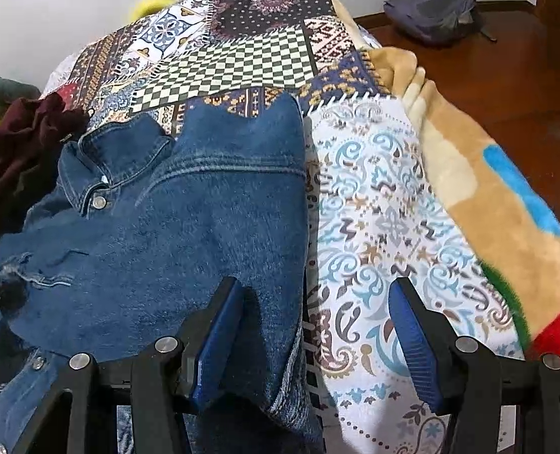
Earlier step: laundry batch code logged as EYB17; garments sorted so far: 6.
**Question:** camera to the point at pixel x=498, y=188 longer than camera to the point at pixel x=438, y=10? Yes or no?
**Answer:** no

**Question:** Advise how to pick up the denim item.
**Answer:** Pinch a raised fold and lift gently.

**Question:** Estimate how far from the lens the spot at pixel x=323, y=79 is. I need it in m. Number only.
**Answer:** 0.274

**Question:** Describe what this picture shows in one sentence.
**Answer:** Two dark gripper fingers reach toward a blue denim garment lying on a patterned patchwork cover, with a tan fabric with colored patches to the right.

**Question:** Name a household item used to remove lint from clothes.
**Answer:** A lint roller

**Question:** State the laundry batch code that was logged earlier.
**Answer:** EYB17

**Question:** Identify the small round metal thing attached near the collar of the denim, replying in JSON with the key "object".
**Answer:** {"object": "button"}

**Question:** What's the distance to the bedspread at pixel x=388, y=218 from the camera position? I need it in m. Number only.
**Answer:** 0.162

